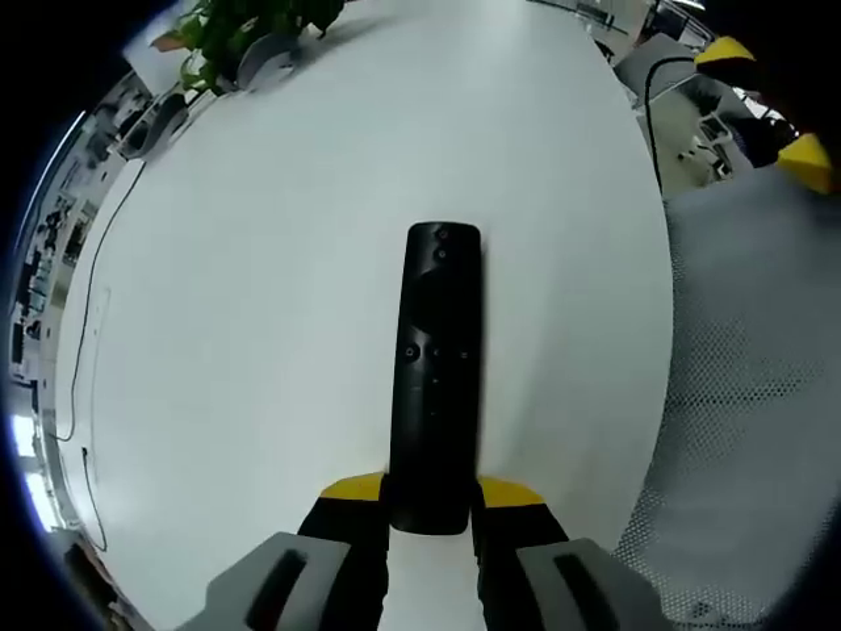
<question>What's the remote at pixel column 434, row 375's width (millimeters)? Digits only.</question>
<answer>35</answer>
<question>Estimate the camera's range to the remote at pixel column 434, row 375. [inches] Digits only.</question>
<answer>4.3</answer>
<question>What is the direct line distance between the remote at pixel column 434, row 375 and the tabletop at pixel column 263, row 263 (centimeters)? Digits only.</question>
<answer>12.9</answer>
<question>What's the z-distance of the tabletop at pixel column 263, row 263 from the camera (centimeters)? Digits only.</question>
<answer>14.5</answer>
